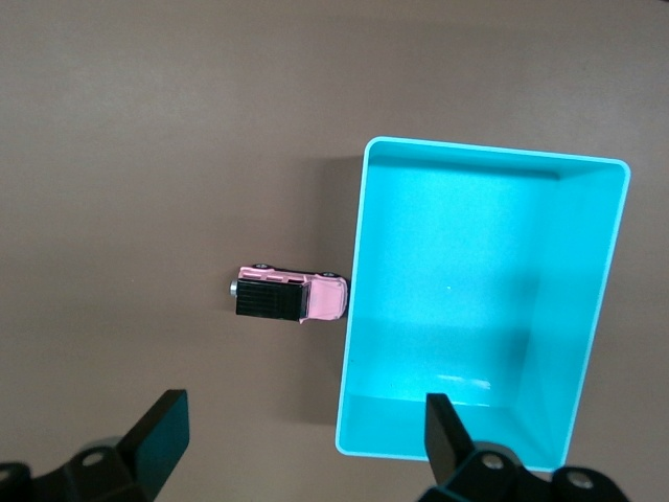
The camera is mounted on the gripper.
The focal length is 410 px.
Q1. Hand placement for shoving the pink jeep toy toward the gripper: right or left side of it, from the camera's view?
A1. left

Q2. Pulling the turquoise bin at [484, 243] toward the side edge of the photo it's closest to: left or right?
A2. right

